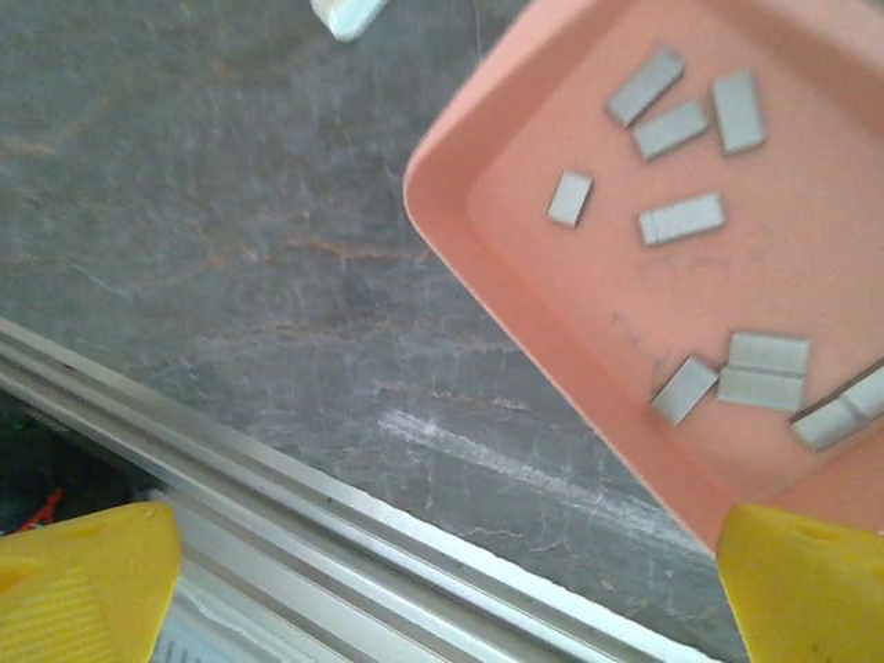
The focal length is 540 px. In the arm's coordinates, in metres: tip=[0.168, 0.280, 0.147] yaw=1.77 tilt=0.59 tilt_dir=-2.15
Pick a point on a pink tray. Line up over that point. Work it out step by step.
Pink tray: at (553, 325)
Going straight down, the gripper lands at: (572, 419)
Gap right in the image ≈ -0.016 m
Gap up in the image ≈ 0.030 m
Image right, in the arm's axes = (cos(yaw), sin(yaw)) = (cos(1.77), sin(1.77)) = (-0.198, 0.980)
Image up, in the arm's axes = (-sin(yaw), cos(yaw)) = (-0.980, -0.198)
Move = gap right × image right + gap up × image up = -0.016 × (-0.198, 0.980) + 0.030 × (-0.980, -0.198) = (-0.026, -0.022) m
New position = tip + move = (0.168, 0.280) + (-0.026, -0.022) = (0.142, 0.258) m
Length of the move = √((-0.026)² + (-0.022)²) = 0.034 m
Lined up already (within 0.02 m)? 0.034 ≥ 0.02, so no
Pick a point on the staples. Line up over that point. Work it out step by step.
Staples: at (680, 220)
Going straight down, the gripper lands at: (572, 419)
Gap right in the image ≈ 0.030 m
Gap up in the image ≈ 0.069 m
Image right, in the arm's axes = (cos(yaw), sin(yaw)) = (cos(1.77), sin(1.77)) = (-0.198, 0.980)
Image up, in the arm's axes = (-sin(yaw), cos(yaw)) = (-0.980, -0.198)
Move = gap right × image right + gap up × image up = 0.030 × (-0.198, 0.980) + 0.069 × (-0.980, -0.198) = (-0.074, 0.016) m
New position = tip + move = (0.168, 0.280) + (-0.074, 0.016) = (0.094, 0.296) m
Length of the move = √((-0.074)² + 0.016²) = 0.076 m
Lined up already (within 0.02 m)? 0.076 ≥ 0.02, so no
